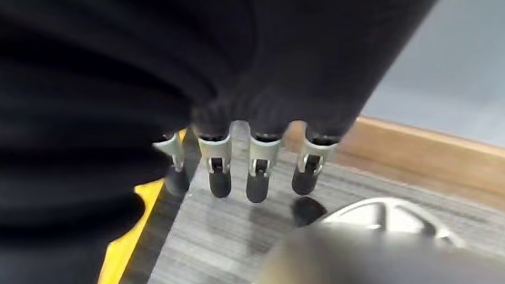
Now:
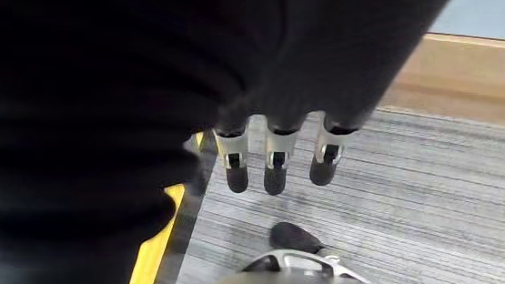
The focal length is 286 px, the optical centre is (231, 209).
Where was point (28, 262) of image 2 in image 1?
on the gripper
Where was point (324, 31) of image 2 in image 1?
on the gripper
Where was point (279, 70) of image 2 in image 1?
on the gripper
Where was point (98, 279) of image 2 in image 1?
on the gripper
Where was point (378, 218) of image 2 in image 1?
hidden
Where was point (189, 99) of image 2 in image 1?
on the gripper
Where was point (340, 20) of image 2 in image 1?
on the gripper
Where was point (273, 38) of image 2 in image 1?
on the gripper
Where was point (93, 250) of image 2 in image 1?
on the gripper
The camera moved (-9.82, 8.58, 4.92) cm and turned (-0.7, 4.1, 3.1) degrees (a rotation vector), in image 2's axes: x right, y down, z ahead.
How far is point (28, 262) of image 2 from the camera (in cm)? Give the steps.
In image 1: it moves with the camera, so can't triangulate
Depth by eye ≈ 6.1 cm
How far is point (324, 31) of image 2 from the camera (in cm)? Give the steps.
In image 1: it moves with the camera, so can't triangulate
Depth by eye ≈ 6.5 cm
